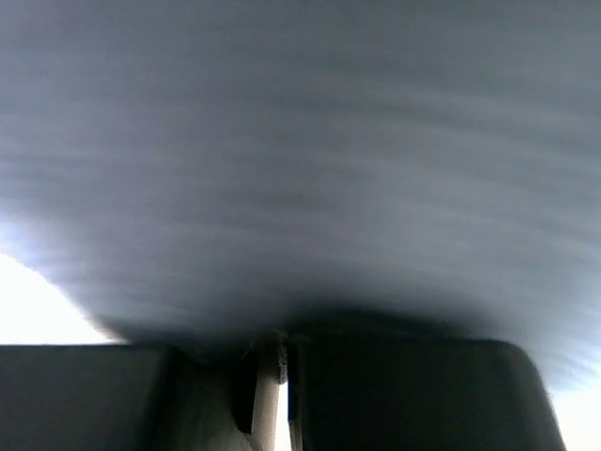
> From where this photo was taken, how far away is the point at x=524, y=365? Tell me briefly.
3.4 centimetres or so.
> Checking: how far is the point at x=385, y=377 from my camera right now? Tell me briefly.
It's roughly 3.4 centimetres from the lens.
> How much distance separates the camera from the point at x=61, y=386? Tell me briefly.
That's 3.3 centimetres.
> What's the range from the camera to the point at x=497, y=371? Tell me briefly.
It's about 3.3 centimetres away.
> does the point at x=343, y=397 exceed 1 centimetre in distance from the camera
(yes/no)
yes
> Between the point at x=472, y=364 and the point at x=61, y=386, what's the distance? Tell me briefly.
Straight line: 3.6 centimetres.
